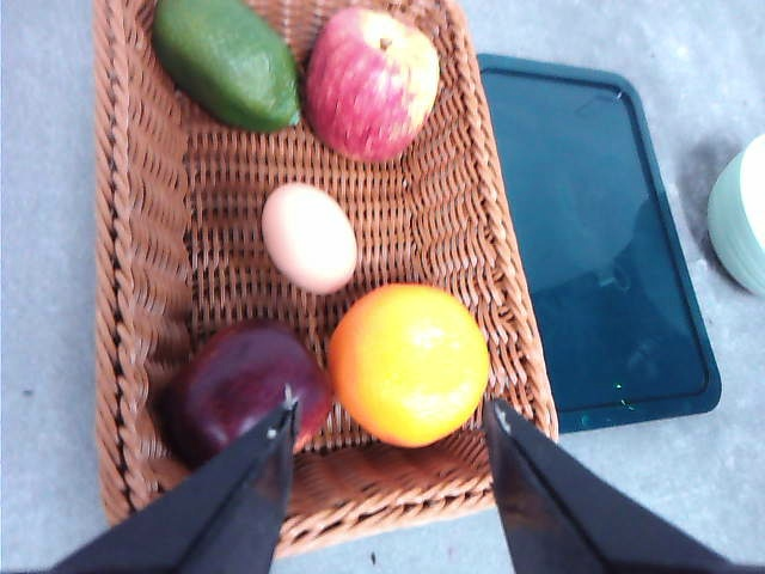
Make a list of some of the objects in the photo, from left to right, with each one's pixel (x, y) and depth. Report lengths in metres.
1. brown wicker basket: [181, 258]; 0.273 m
2. green avocado: [222, 54]; 0.265 m
3. red apple: [246, 370]; 0.215 m
4. red apple: [372, 81]; 0.271 m
5. orange fruit: [409, 364]; 0.241 m
6. dark teal tray: [623, 334]; 0.377 m
7. light green bowl: [736, 201]; 0.405 m

